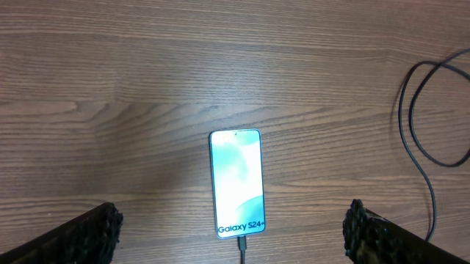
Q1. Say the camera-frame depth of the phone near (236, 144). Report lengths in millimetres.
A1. About 348 millimetres

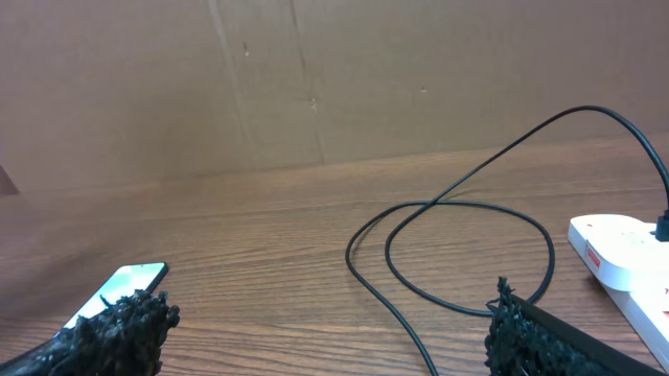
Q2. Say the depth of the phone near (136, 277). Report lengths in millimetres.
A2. About 429 millimetres

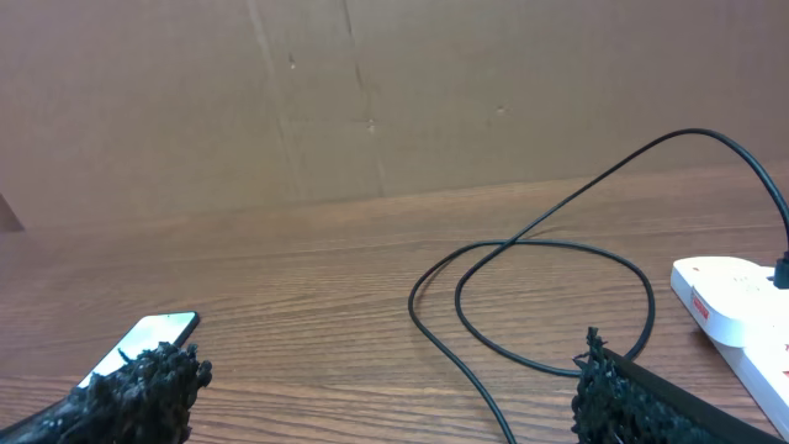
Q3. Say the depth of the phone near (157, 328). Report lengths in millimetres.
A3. About 432 millimetres

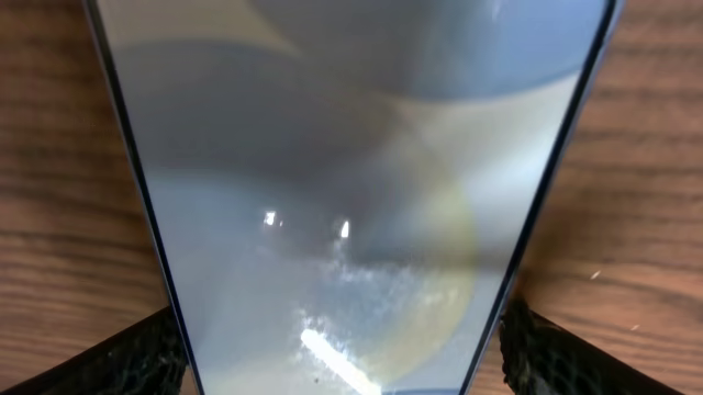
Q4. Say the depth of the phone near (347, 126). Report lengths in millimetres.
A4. About 66 millimetres

